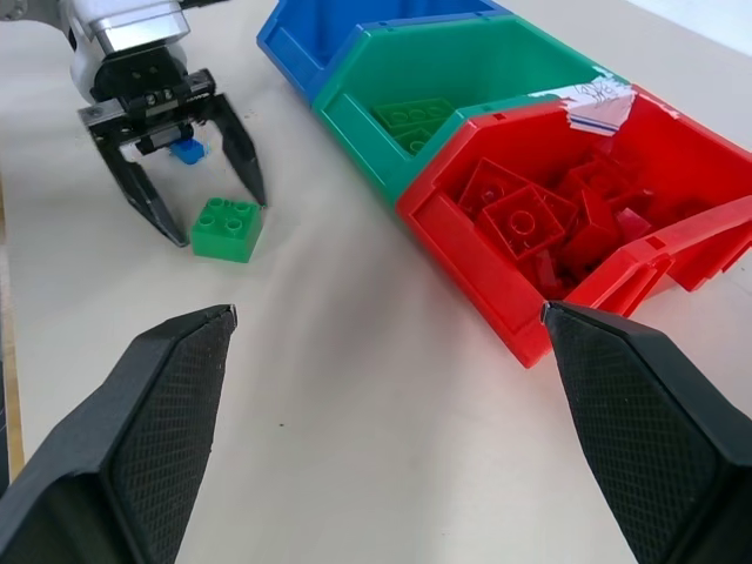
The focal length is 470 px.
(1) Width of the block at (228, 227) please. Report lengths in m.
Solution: 0.036
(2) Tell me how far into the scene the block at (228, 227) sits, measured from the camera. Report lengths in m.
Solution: 0.257
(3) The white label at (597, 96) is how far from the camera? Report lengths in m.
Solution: 0.286
